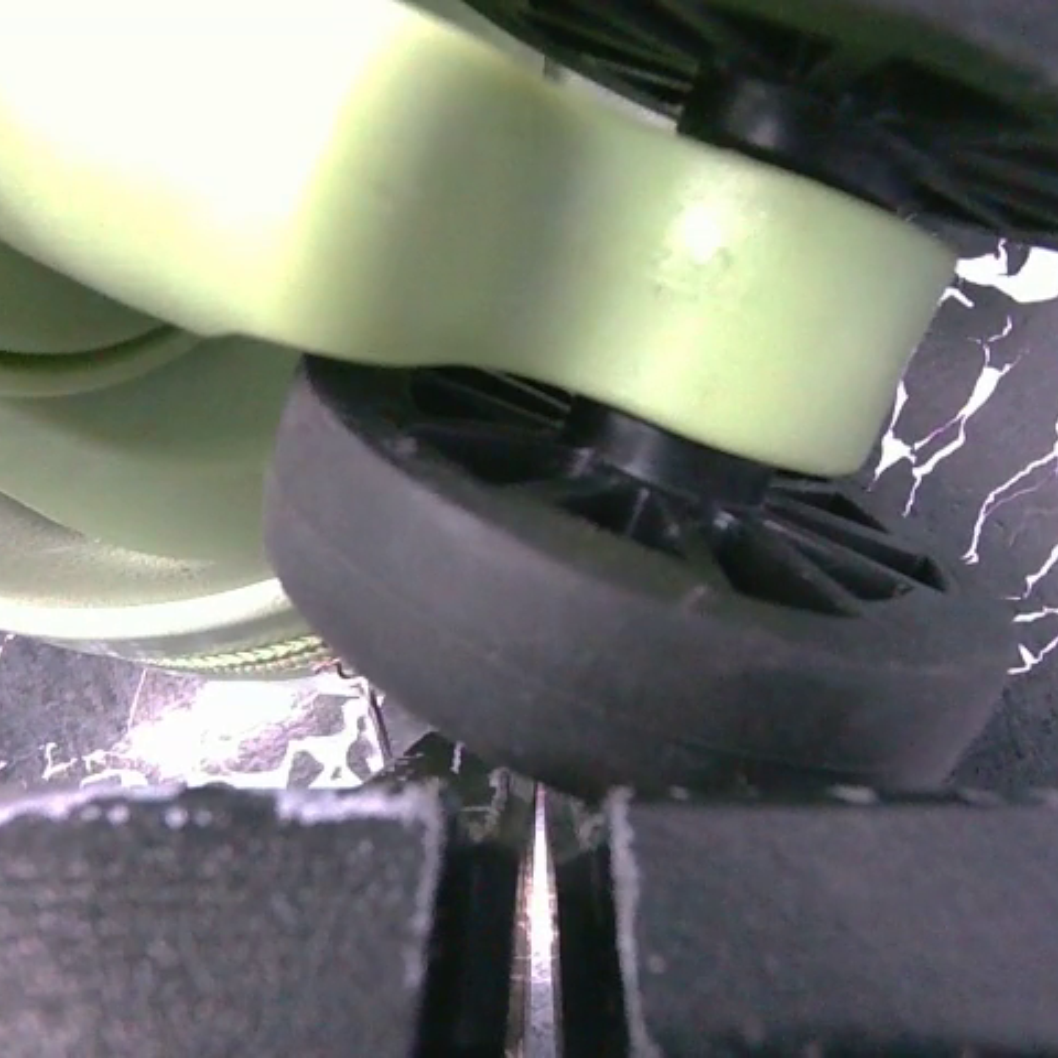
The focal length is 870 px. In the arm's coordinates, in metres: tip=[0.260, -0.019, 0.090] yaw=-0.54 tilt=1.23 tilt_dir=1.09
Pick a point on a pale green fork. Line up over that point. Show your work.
Pale green fork: at (501, 199)
Where the gripper would land: (542, 650)
Gap right in the picture: about 0.014 m, ignoring height (the point only appears left of the landing spot because of the viewpoint)
Gap up in the picture: about 0.012 m
Picture right, in the arm's axes = (cos(yaw), sin(yaw)) = (cos(-0.54), sin(-0.54)) = (0.858, -0.514)
Picture up, in the arm's axes = (-sin(yaw), cos(yaw)) = (0.514, 0.858)
Move = gap right * picture right + gap up * picture up = 0.014 * (0.858, -0.514) + 0.012 * (0.514, 0.858) = (0.018, 0.003) m
Goal = tip + move = (0.260, -0.019) + (0.018, 0.003) = (0.278, -0.016) m
Distance to move = sqrt(0.018^2 + 0.003^2) = 0.018 m
Lined up already (within 0.02 m)? 0.018 < 0.02, so yes
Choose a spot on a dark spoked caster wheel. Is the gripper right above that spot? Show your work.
Dark spoked caster wheel: at (589, 618)
Where the gripper would land: (542, 650)
Gap right in the picture: about 0.019 m
Gap up in the picture: about -0.019 m, ignoring height (the point only appears above the landing spot because of the viewpoint)
Picture right, in the arm's axes = (cos(yaw), sin(yaw)) = (cos(-0.54), sin(-0.54)) = (0.858, -0.514)
Picture up, in the arm's axes = (-sin(yaw), cos(yaw)) = (0.514, 0.858)
Move = gap right * picture right + gap up * picture up = 0.019 * (0.858, -0.514) + (-0.019) * (0.514, 0.858) = (0.007, -0.026) m
Goal = tip + move = (0.260, -0.019) + (0.007, -0.026) = (0.267, -0.045) m
Distance to move = sqrt(0.007^2 + (-0.026)^2) = 0.027 m
Lined up (within 0.02 m)? 0.027 >= 0.02, so no
